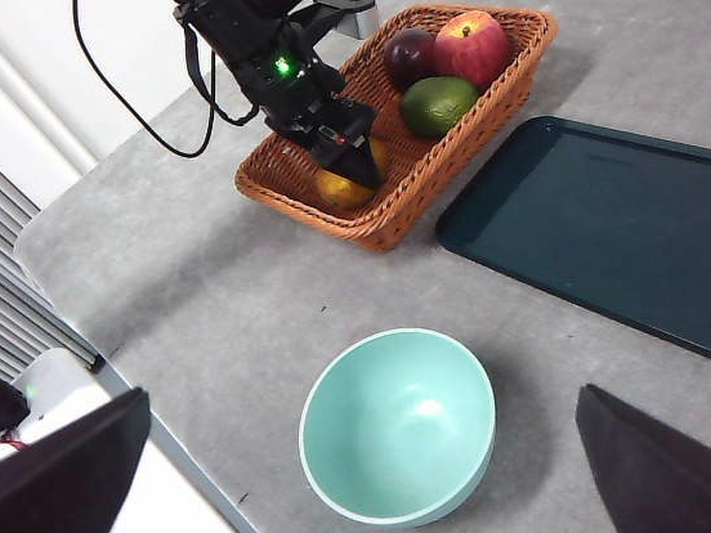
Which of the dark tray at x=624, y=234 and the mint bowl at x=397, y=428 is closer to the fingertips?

the mint bowl

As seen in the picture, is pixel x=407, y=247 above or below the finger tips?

above

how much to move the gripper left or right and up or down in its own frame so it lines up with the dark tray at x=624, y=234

right: 188 mm, then down: 60 mm

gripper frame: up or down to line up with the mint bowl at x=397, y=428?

down

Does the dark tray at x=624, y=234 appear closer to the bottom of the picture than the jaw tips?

no

